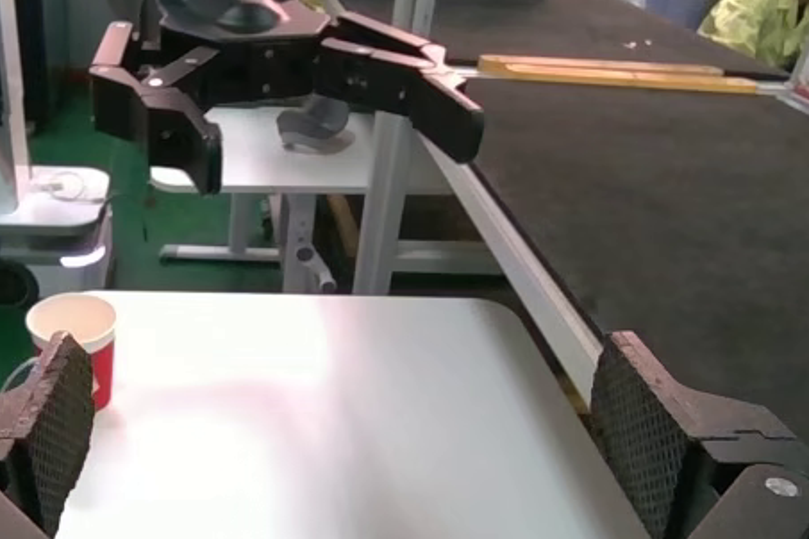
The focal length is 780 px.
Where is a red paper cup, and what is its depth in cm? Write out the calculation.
Pixel: (65, 309)
Edges: (45, 300), (113, 366)
Apparent size = sqrt((113 - 45)**2 + (366 - 300)**2) = 95 px
Real size ~ 9.3 cm
Depth = focal length * real size / apparent size = 780 * 9.3 / 95 = 76.4 cm
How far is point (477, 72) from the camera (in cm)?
115.9
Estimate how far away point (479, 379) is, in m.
0.892
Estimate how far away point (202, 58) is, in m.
0.312
